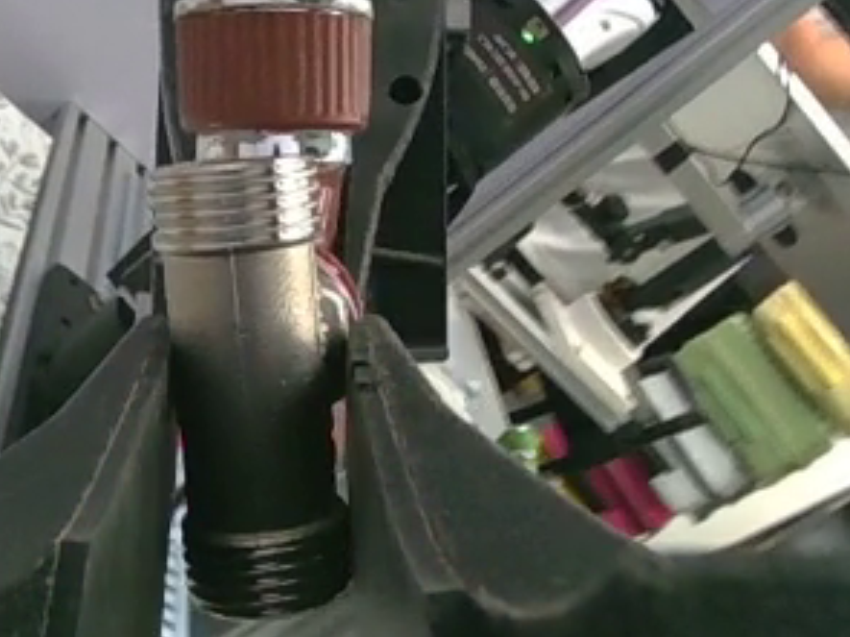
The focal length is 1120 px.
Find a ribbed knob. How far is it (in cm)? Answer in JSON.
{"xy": [269, 36], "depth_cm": 20.2}
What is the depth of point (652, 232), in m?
1.490
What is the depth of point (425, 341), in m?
0.273
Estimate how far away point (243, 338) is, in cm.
12.5
